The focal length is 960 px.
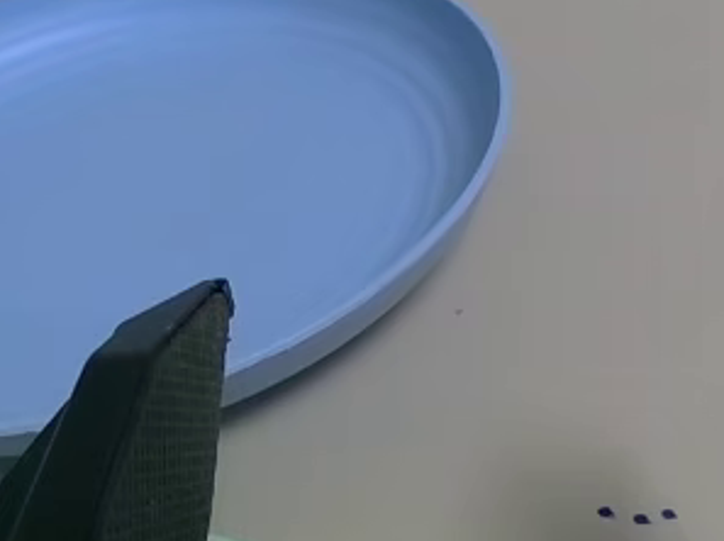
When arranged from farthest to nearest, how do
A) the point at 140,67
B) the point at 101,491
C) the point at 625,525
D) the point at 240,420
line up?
1. the point at 140,67
2. the point at 240,420
3. the point at 625,525
4. the point at 101,491

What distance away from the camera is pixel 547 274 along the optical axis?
0.225 metres

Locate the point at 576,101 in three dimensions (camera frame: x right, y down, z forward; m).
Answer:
(0.060, -0.047, 0.262)

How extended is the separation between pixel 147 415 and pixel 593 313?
0.461 ft

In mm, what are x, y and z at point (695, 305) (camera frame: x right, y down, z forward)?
(76, 8, 212)

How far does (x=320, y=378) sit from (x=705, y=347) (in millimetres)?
84

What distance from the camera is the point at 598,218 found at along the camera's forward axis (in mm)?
233

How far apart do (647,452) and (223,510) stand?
0.084 meters

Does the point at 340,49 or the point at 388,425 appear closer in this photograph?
the point at 388,425

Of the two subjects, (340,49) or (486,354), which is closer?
(486,354)

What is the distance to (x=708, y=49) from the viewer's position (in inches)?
10.59

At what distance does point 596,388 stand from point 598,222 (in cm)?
5.0

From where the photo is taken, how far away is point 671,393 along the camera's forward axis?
0.197 m

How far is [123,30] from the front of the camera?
30.6 centimetres

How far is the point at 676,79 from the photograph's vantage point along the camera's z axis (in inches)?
10.31

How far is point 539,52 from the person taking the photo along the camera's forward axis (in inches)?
10.95

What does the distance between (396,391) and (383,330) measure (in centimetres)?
1.8

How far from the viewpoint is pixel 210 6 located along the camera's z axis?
0.306m

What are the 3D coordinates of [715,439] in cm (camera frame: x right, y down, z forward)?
(7.1, 3.4, 18.7)

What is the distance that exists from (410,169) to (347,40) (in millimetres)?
60

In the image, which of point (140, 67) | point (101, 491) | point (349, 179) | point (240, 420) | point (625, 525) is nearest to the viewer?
point (101, 491)

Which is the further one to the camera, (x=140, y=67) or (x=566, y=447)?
(x=140, y=67)

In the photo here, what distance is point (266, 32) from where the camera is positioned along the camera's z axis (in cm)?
29.7
